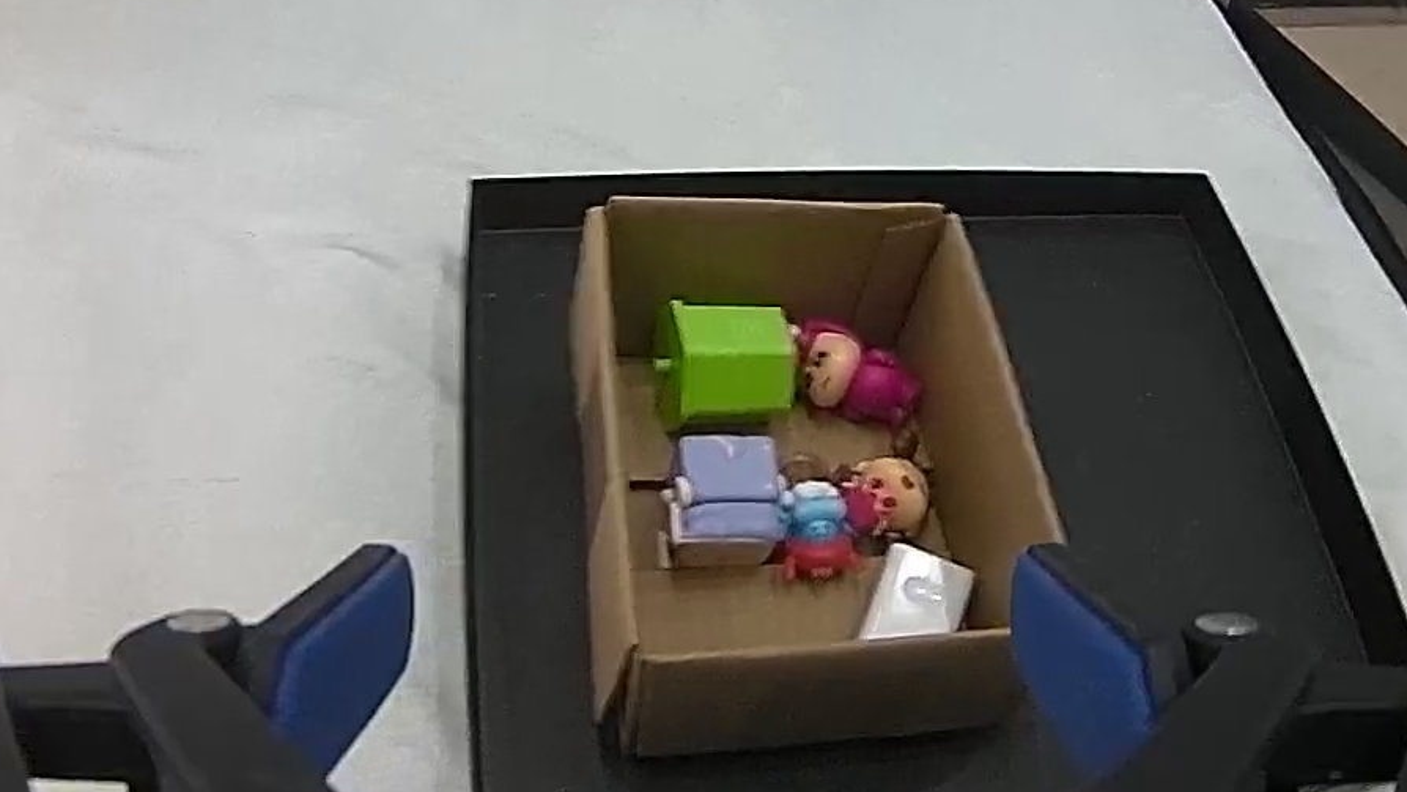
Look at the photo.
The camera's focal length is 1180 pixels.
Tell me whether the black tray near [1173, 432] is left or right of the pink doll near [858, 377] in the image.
right
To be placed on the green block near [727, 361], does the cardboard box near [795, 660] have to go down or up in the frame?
up
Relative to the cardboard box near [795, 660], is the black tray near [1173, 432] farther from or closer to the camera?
farther
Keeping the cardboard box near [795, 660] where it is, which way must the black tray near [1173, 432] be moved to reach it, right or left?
left
